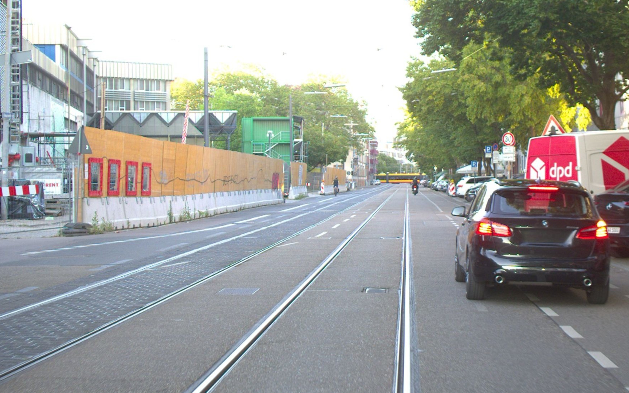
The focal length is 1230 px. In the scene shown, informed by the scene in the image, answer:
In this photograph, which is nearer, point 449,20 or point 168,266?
point 168,266

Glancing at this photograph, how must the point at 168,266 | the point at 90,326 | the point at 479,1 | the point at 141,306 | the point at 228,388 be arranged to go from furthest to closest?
the point at 479,1 → the point at 168,266 → the point at 141,306 → the point at 90,326 → the point at 228,388

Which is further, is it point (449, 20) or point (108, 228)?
point (108, 228)

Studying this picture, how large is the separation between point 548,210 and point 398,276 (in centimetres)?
405

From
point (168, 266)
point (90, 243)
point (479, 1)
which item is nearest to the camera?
point (168, 266)

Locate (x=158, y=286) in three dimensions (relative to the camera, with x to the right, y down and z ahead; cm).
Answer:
(-222, 126, 1741)

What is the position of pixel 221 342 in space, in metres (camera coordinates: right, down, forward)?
(-0.86, 1.33, 11.24)

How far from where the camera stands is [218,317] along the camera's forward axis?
1342 cm

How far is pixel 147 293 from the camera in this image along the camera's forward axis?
53.2 ft

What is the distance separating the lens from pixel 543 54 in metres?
40.2

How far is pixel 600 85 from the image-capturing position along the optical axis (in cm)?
3957

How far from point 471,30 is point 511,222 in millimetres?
22240

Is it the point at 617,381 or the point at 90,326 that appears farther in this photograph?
the point at 90,326

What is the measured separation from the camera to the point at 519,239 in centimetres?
1498

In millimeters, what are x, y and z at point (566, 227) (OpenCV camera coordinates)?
(3072, 377, 14921)

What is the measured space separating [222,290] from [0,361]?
6657 mm

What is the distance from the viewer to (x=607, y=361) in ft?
34.4

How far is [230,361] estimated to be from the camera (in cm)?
1043

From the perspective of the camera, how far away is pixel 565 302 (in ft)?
50.9

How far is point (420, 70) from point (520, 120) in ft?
41.3

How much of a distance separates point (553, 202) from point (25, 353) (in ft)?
23.1

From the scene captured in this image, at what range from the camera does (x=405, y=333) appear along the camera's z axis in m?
12.0

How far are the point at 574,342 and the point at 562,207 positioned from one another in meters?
5.23
